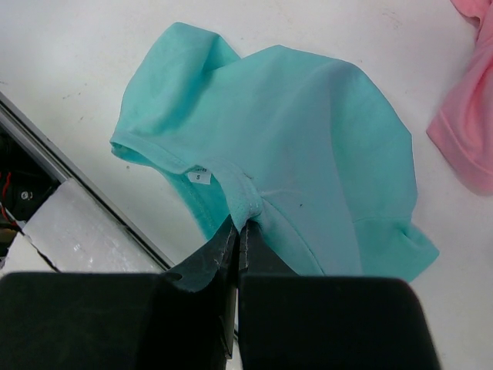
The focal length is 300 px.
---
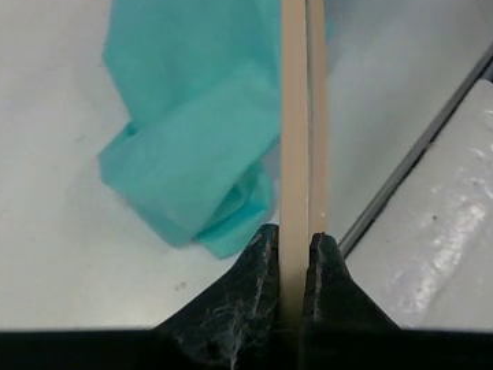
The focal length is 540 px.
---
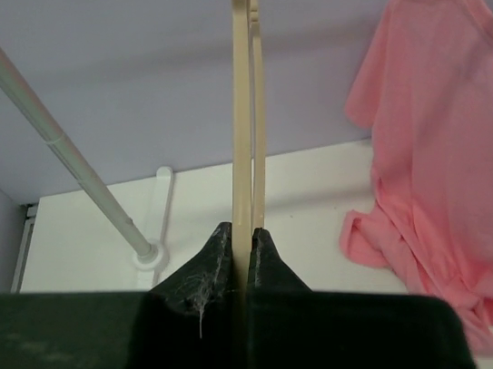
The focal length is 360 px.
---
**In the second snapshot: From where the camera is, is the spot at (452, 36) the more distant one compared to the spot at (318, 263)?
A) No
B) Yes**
B

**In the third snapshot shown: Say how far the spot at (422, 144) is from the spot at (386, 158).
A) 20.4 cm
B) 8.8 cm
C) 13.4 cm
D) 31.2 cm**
B

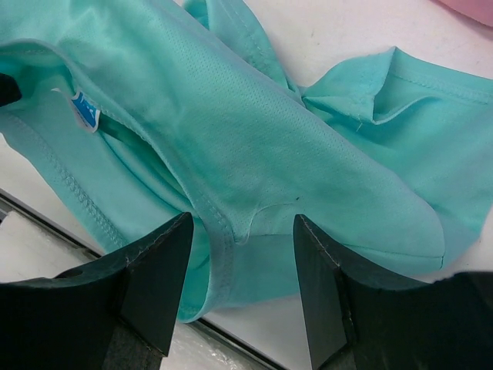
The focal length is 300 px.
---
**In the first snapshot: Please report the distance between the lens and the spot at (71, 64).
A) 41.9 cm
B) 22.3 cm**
A

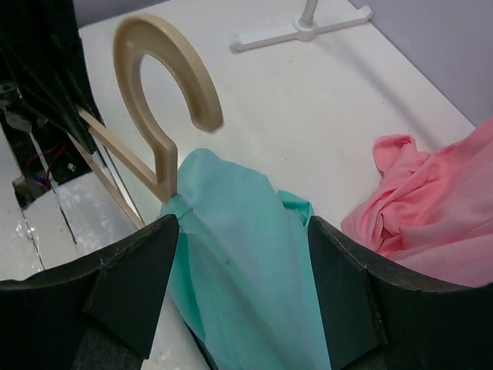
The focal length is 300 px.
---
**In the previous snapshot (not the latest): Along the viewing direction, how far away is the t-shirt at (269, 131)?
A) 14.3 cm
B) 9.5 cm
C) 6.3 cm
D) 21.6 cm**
A

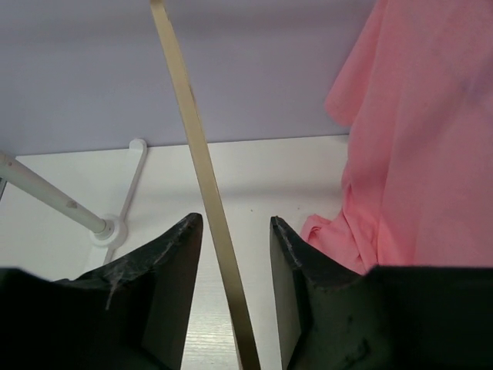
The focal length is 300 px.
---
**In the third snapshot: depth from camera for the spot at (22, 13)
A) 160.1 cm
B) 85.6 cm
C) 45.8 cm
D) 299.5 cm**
C

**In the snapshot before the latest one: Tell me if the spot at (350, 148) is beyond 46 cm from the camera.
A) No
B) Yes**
B

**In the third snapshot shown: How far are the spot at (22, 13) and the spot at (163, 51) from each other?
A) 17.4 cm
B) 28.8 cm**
A

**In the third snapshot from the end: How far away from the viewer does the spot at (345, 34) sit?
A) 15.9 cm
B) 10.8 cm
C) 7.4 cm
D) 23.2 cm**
D

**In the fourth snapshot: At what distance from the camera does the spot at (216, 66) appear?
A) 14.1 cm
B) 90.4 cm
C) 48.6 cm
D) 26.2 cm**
A

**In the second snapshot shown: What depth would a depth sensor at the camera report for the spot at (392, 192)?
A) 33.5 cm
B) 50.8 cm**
B

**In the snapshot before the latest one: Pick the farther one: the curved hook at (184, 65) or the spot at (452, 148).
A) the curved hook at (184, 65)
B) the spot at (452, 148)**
B

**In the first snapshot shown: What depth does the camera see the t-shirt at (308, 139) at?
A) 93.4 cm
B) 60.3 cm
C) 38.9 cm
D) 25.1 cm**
D

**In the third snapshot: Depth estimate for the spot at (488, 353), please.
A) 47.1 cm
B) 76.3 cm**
A

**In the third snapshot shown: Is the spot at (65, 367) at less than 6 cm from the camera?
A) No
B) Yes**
B

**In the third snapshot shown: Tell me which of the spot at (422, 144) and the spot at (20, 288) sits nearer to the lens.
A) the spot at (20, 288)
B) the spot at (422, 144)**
B

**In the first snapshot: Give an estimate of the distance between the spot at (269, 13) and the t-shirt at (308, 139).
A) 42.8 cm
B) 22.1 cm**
B

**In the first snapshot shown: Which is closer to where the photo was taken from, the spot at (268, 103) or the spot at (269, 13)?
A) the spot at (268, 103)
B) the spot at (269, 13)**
A

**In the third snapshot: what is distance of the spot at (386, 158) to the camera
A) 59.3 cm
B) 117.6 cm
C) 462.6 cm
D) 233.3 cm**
A

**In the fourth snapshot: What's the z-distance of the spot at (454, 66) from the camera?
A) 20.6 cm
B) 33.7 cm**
A

